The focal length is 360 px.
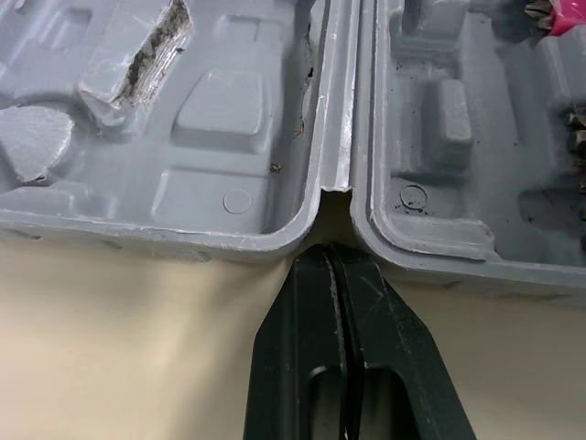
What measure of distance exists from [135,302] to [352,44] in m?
0.093

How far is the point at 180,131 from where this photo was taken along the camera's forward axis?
0.350ft

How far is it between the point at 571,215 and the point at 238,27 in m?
0.122

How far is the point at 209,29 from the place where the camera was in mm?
128

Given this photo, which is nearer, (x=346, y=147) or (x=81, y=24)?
(x=346, y=147)

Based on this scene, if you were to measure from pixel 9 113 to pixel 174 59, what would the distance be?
0.168 ft

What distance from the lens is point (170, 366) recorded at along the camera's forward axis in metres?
0.091

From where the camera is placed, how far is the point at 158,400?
0.087 meters

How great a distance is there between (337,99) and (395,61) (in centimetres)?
4.6

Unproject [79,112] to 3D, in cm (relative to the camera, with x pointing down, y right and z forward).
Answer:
(-3.3, -6.5, 10.7)

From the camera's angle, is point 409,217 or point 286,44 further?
point 286,44

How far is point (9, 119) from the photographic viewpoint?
0.333 ft

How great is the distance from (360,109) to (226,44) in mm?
63

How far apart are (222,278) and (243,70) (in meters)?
0.067

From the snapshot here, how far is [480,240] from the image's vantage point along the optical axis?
3.15 inches

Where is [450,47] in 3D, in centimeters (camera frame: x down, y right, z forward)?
(-6.0, 5.3, 12.3)

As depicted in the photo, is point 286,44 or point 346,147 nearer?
point 346,147

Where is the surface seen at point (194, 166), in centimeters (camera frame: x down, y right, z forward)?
(-1.6, -3.0, 10.6)

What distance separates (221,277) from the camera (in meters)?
0.099

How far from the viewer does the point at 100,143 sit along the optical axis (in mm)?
108

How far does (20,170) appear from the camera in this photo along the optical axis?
9.5 centimetres
